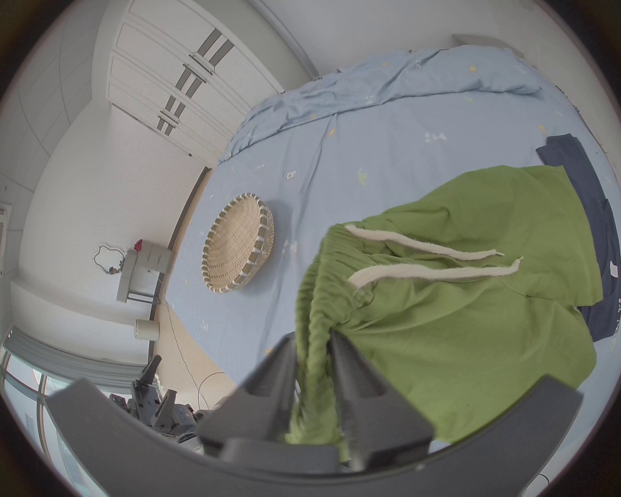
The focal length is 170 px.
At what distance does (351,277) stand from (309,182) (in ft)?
1.150

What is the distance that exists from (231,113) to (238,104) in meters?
0.127

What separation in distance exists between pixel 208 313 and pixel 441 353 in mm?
602

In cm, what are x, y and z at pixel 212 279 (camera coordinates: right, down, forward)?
(-27.6, 8.6, 43.2)

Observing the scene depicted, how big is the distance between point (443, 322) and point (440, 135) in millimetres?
390

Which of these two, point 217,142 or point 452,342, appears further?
point 217,142

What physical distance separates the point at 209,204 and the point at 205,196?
0.149 m

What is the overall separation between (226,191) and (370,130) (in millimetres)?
658

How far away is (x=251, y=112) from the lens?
0.909 metres

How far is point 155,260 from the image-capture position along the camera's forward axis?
2410mm

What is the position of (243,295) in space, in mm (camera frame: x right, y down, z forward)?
(-174, 123, 413)

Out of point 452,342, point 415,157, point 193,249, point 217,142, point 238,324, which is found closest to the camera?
point 452,342

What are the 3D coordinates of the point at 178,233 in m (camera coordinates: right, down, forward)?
(-2.641, -0.309, 2.835)

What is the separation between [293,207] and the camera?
16.58 inches

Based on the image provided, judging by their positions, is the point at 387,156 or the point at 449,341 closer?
the point at 449,341

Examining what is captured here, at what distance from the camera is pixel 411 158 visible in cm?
29.8

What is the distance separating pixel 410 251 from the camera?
0.186 m

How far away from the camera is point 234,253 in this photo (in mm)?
493

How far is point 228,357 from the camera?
373mm

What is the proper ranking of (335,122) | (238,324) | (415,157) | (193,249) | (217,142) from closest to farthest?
(415,157), (238,324), (335,122), (193,249), (217,142)

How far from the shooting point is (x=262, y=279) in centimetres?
39.2

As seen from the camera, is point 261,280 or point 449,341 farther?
point 261,280

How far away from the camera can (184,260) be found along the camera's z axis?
0.755 m
